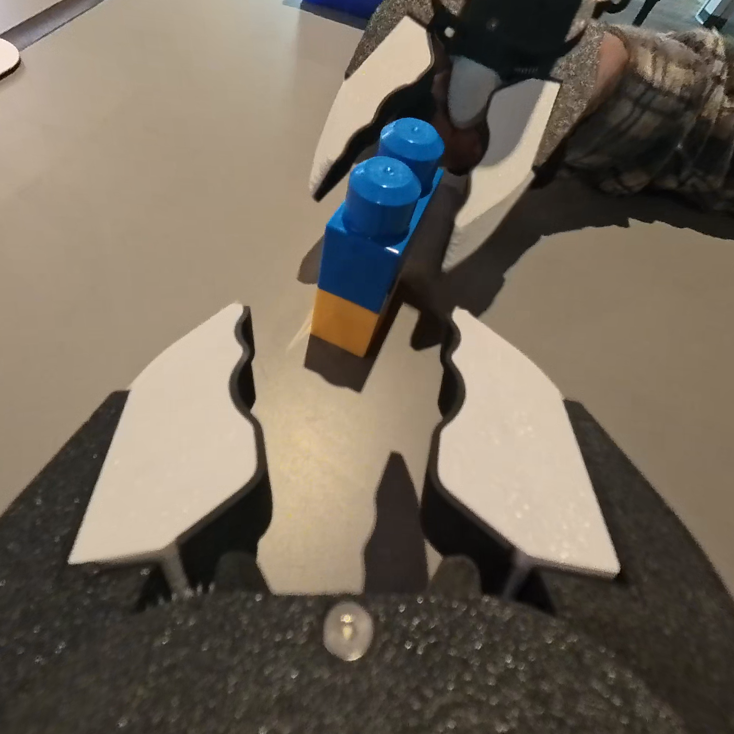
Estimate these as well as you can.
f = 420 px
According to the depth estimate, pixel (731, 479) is 23 cm from the camera.
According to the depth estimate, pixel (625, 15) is 280 cm from the camera.
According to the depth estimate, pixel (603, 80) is 25 cm from the camera.
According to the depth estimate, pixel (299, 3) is 41 cm from the camera.
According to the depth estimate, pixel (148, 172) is 25 cm from the camera.
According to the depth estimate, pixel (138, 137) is 27 cm from the camera.
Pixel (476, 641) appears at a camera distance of 5 cm.
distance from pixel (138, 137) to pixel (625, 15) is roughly 390 cm
